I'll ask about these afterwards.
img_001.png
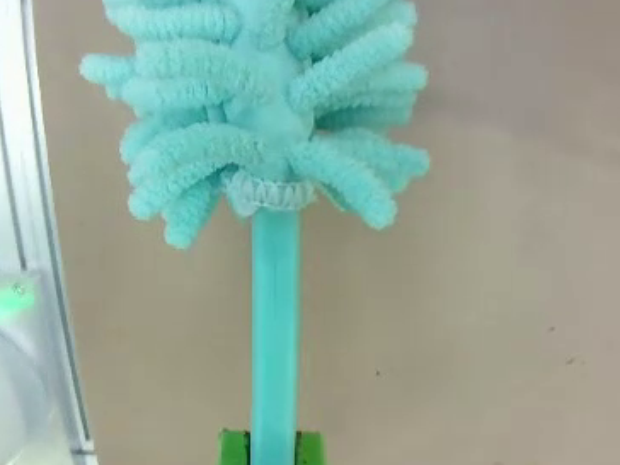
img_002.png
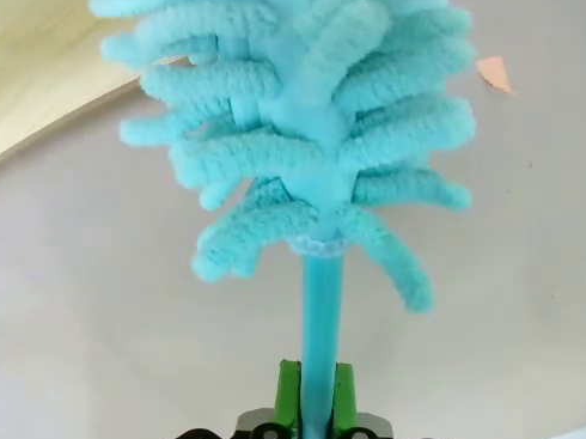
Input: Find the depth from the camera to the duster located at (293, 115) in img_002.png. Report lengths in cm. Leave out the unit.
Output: 10
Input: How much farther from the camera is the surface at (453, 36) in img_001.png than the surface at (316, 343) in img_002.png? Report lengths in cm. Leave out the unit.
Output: 17
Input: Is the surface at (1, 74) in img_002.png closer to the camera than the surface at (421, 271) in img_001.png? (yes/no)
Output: yes
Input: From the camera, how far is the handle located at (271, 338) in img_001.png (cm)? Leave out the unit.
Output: 12
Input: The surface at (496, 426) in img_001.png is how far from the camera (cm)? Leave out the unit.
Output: 35
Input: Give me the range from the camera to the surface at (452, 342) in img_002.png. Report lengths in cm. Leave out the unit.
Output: 33
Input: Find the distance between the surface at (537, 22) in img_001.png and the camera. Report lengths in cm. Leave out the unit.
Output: 28
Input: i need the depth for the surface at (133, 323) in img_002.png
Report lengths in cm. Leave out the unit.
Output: 37
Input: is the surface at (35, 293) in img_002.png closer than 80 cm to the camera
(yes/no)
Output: yes
